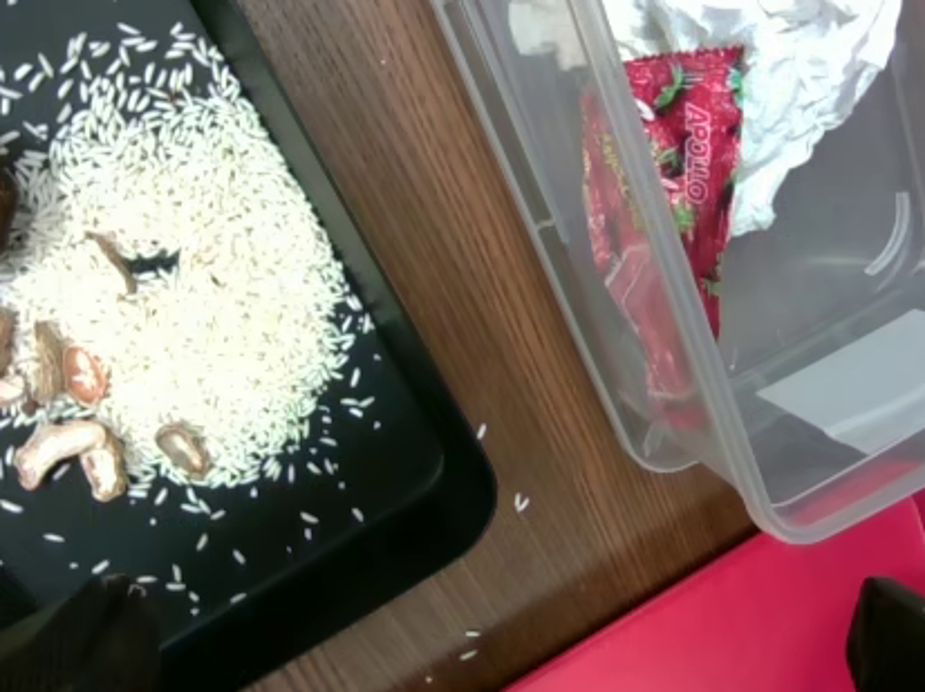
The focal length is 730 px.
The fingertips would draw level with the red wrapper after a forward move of 198 millimeters.
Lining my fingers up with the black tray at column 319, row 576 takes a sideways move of 70 millimeters to the left.
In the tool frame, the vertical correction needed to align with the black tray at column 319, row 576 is 122 millimeters down.
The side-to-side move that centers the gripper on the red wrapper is 63 millimeters to the right.
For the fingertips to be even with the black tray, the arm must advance 139 millimeters.
